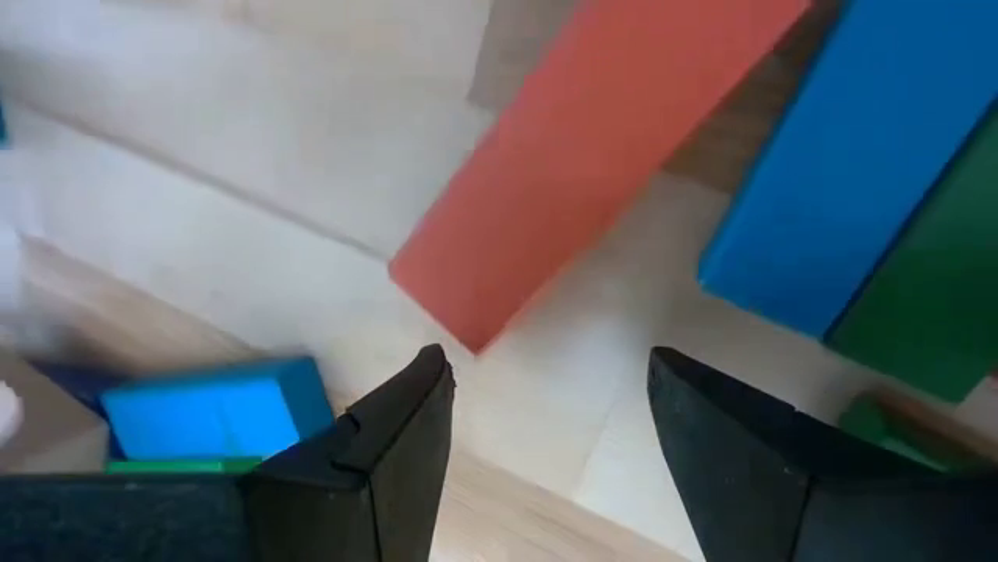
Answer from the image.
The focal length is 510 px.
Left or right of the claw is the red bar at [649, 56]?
right

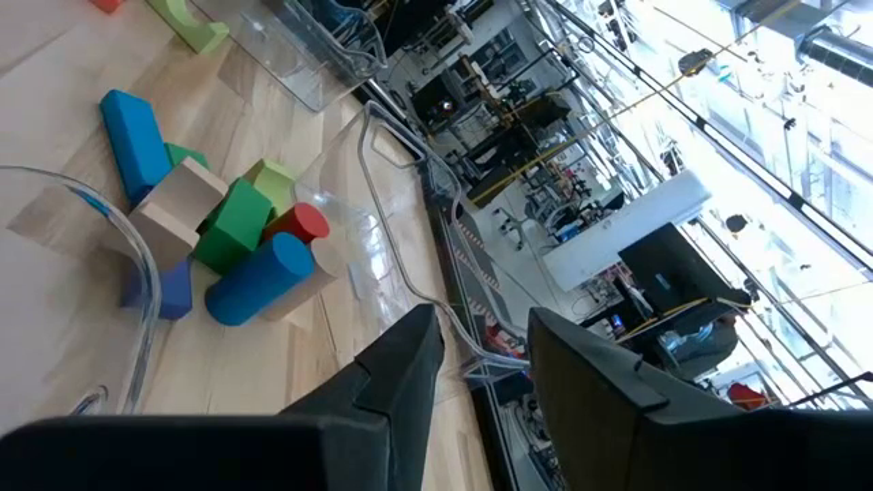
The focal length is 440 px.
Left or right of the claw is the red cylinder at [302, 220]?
left

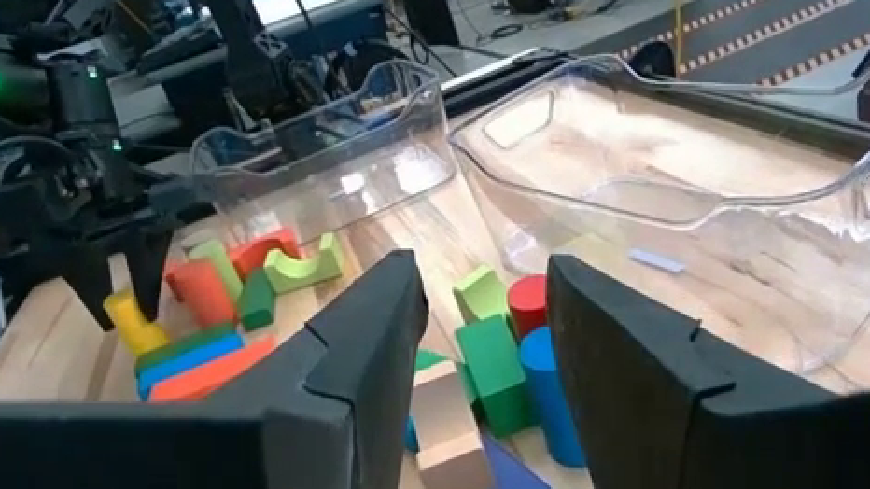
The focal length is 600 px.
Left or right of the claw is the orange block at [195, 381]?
left

